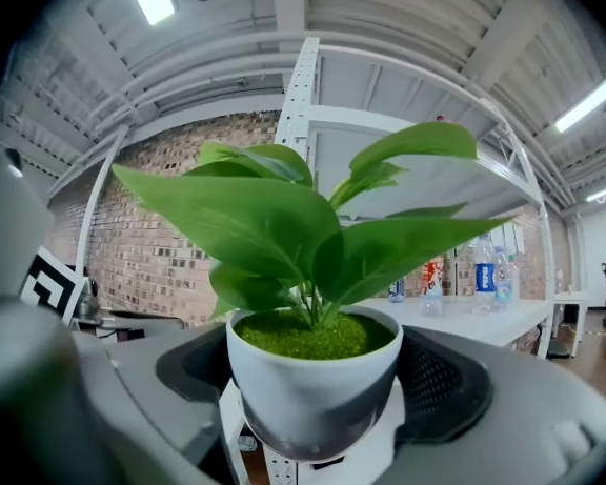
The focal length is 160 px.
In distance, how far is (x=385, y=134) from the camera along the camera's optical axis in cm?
23.6

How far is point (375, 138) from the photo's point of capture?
251 mm

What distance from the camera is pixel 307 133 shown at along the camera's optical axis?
0.753 ft

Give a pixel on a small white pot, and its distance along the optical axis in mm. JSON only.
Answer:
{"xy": [314, 382], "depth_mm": 44}

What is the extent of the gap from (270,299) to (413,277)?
3.136 ft

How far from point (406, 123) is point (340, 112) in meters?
0.135

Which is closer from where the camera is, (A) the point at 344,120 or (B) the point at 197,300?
(A) the point at 344,120

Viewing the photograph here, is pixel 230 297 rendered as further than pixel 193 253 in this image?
No

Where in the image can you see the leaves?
(294,224)

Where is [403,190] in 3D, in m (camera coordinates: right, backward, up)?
(0.357, -0.491, 0.189)

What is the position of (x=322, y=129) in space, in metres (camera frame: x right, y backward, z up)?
(0.032, -0.253, 0.205)

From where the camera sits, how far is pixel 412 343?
57 mm

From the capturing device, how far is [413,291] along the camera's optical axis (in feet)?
2.454

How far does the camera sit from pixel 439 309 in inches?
12.30

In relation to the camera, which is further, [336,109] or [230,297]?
[336,109]

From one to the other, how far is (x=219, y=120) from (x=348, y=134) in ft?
4.593

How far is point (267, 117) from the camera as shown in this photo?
1048mm

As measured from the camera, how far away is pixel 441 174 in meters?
0.353

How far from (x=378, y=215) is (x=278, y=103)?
47.73 inches
